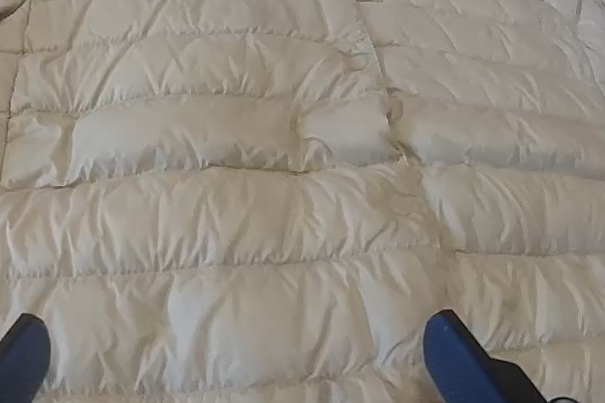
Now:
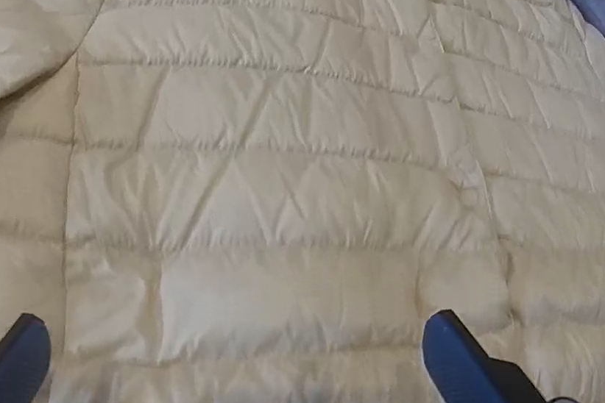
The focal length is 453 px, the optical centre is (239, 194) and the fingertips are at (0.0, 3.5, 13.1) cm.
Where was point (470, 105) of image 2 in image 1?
out of view
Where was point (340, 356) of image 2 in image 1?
[208, 168]
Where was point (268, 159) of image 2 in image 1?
[161, 41]
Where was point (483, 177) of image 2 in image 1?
[372, 46]
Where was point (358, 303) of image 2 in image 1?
[223, 127]
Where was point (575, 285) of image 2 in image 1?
[479, 125]
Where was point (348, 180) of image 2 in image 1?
[226, 47]
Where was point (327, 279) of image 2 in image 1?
[196, 111]
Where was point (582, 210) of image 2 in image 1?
[495, 74]
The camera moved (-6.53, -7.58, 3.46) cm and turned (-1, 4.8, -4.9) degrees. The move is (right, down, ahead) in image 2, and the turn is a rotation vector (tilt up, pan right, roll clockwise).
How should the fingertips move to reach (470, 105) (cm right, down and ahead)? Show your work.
Same point in image 1: out of view, so can't triangulate
Depth by eye ≈ 23.8 cm
Right of the camera ≈ 13.6 cm
Down from the camera ≈ -5.2 cm
Offset = (right, down, depth) - fingertips = (13.6, -5.2, 23.8) - (0.0, 3.5, 13.1) = (13.6, -8.7, 10.7) cm
Between the fingers? no
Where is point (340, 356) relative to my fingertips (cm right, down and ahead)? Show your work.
Same point in image 1: (208, 168)
Lens distortion: large, but it has little effect on this depth
Corrected for the turn = (208, 168) rotated by (1, -4.8, 4.9) degrees = (172, 156)
Parallax in y = 156 - 356 = -200 px
Pixels from centre = 156 - 194 = -38 px
Depth = (focal length · move down - pixels from centre · move ahead) / parallax = (453 · (-7.58) - (-38) · 3.46) / (-200) = (-3433.74 - (-131.48)) / (-200) = -3302.26 / (-200) = 16.5 cm
Right of the camera ≈ 3.9 cm
Down from the camera ≈ 6.3 cm
Offset = (right, down, depth) - fingertips = (3.9, 6.3, 16.5) - (0.0, 3.5, 13.1) = (3.9, 2.8, 3.4) cm
Between the fingers? no
